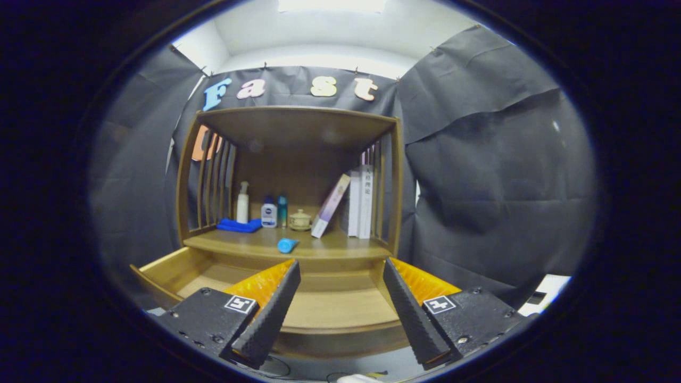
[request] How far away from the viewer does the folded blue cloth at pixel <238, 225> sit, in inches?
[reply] Looks like 20 inches.
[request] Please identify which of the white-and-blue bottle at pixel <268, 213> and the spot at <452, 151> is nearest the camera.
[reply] The white-and-blue bottle at pixel <268, 213>, it seems.
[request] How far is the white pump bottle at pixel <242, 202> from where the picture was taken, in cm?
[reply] Estimated at 59 centimeters.
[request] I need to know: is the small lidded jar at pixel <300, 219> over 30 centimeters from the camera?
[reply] yes
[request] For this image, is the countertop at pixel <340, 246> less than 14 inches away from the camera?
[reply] no
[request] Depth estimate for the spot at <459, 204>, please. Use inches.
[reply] The depth is 27 inches.
